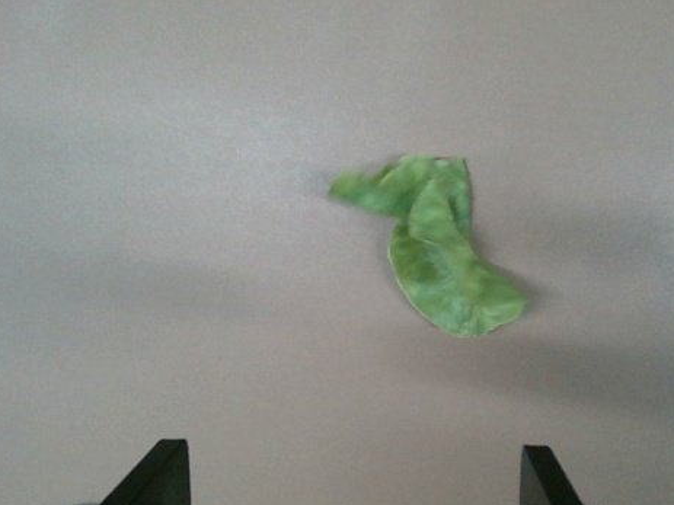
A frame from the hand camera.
Of the point at (5, 392) and the lettuce @ (437, 246), the lower depth value goes to the lettuce @ (437, 246).
The segment joining the lettuce @ (437, 246) and the point at (459, 44) has a length of 5 in.
The depth of the point at (636, 45) is 13 in.
The point at (459, 44) appears at a camera distance of 13 in.
Along the camera's viewing axis, the point at (639, 309) is 13 in out.
The point at (342, 341) is at a depth of 15 in.
The range from the camera to the point at (392, 216) is 14 in.
